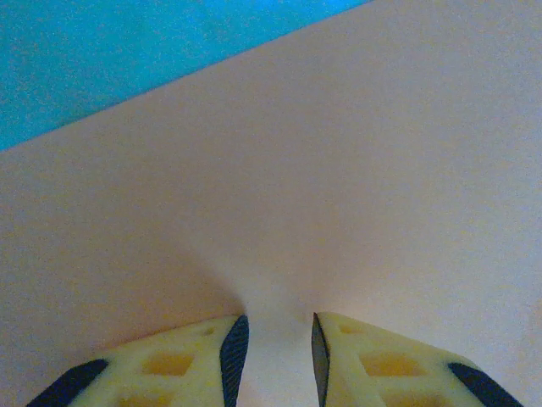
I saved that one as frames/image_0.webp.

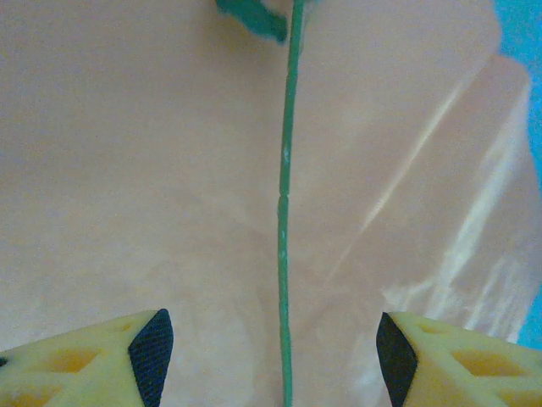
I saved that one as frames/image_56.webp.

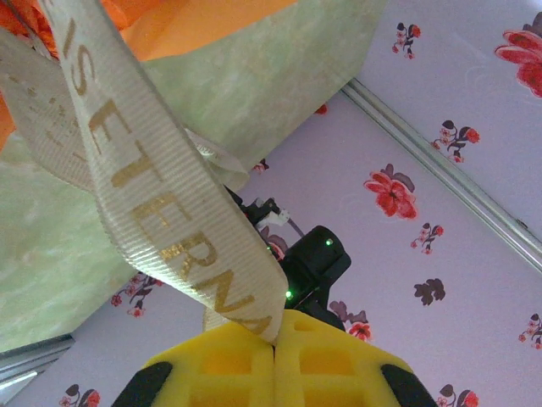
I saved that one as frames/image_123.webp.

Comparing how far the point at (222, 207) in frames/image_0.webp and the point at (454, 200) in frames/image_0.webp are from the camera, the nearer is the point at (222, 207) in frames/image_0.webp.
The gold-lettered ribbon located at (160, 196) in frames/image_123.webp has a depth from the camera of 5.9 cm.
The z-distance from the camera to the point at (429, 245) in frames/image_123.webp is 63.2 cm.
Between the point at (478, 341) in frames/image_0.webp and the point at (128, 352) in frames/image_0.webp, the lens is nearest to the point at (128, 352) in frames/image_0.webp.
